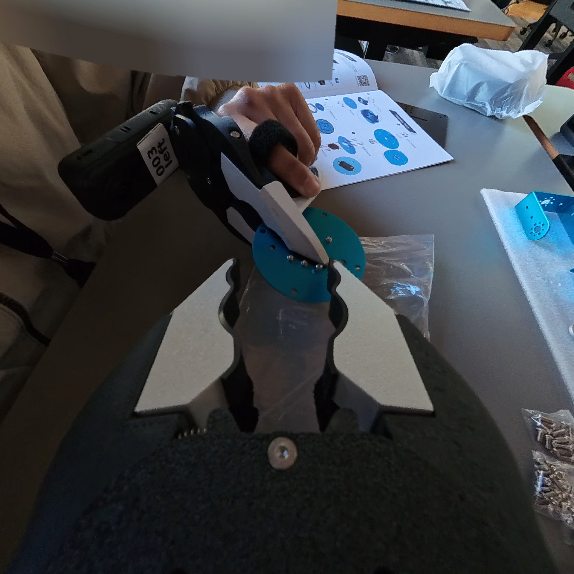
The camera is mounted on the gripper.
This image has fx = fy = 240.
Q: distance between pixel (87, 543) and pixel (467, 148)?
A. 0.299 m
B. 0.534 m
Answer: B
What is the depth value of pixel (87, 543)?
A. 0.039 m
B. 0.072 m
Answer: A
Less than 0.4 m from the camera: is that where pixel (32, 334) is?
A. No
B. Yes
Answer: B
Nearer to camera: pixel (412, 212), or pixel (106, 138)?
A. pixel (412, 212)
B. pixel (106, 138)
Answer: B
